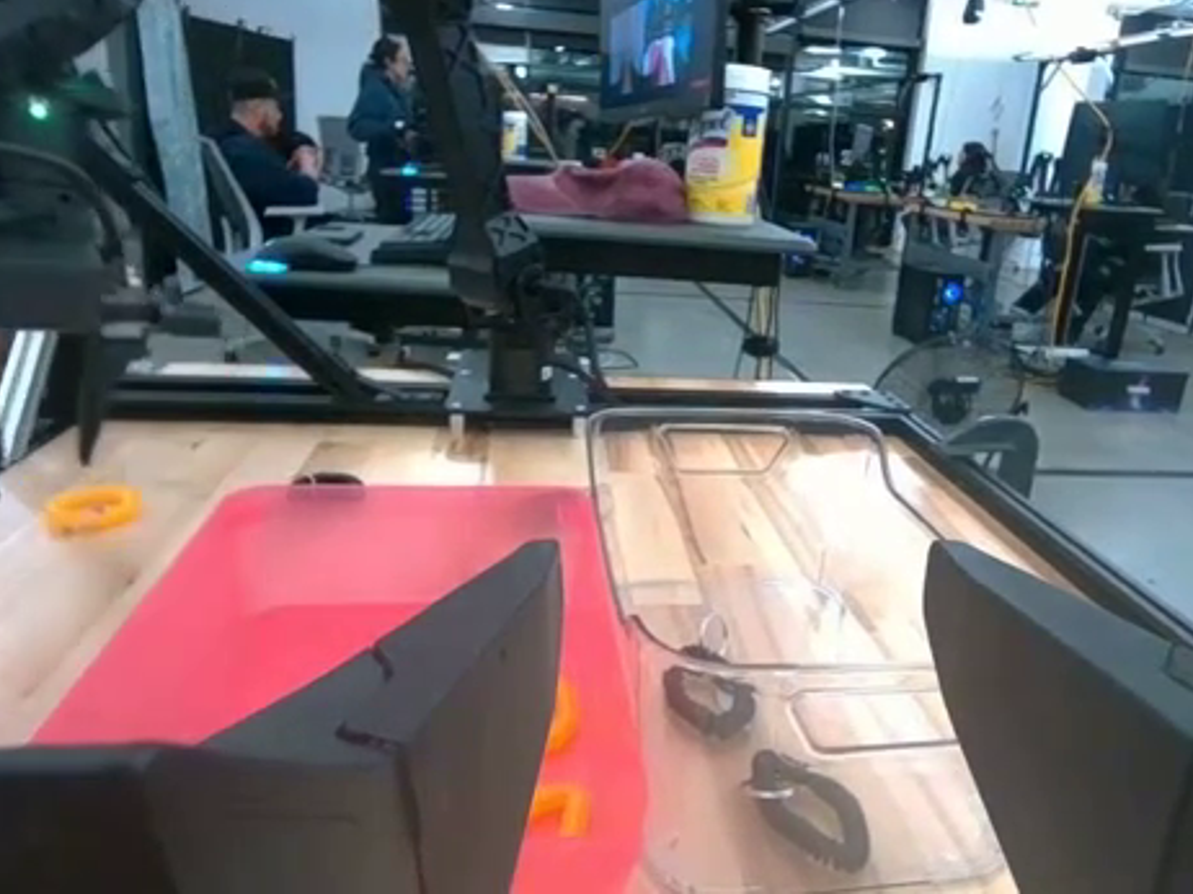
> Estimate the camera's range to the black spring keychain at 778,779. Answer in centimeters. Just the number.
35.9
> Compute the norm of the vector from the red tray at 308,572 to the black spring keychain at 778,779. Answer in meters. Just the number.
0.265
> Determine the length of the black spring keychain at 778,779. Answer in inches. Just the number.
2.3
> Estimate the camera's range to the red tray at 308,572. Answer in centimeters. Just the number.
44.4
